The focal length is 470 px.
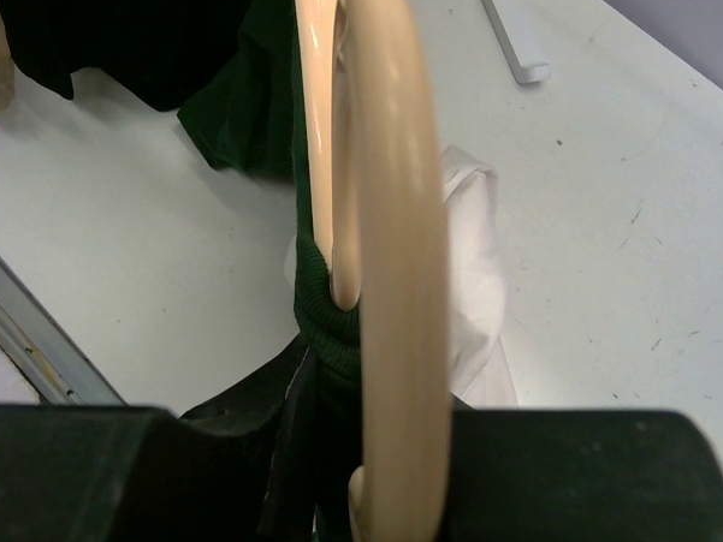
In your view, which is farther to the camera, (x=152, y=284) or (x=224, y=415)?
(x=152, y=284)

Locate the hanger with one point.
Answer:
[389,254]

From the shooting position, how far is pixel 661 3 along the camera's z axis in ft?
1.805

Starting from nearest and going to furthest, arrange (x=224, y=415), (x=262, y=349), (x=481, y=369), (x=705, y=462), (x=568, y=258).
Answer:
(x=705, y=462) → (x=224, y=415) → (x=481, y=369) → (x=262, y=349) → (x=568, y=258)

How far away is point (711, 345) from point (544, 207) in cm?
20.7

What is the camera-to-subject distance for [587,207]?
0.482 m

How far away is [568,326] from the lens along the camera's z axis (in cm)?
43.7

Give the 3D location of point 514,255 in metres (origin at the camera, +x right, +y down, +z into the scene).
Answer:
(0.149, -0.015, 0.457)

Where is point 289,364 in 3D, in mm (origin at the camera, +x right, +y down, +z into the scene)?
(-15, 20, 101)

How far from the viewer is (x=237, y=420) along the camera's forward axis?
7.0 centimetres

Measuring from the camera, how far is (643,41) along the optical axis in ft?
1.859

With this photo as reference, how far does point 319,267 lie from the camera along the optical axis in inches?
4.51

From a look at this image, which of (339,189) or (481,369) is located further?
(481,369)

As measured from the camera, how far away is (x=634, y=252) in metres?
0.469

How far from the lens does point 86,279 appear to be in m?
0.414

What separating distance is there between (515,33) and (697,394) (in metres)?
0.421

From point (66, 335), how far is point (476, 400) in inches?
13.94

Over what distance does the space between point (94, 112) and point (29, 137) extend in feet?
0.207
